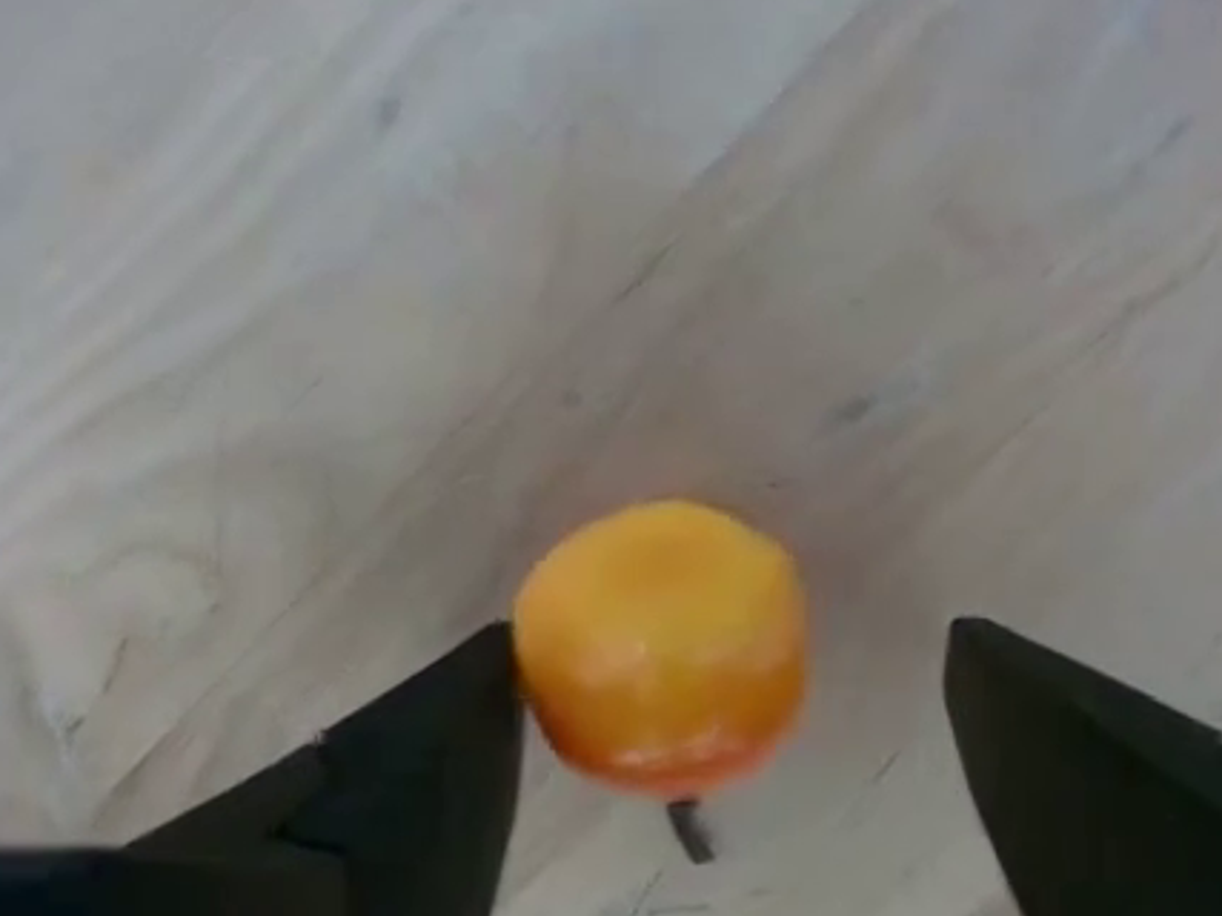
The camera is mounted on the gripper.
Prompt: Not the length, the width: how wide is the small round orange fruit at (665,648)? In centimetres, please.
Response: 3.2

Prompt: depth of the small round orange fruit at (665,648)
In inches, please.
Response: 3.7

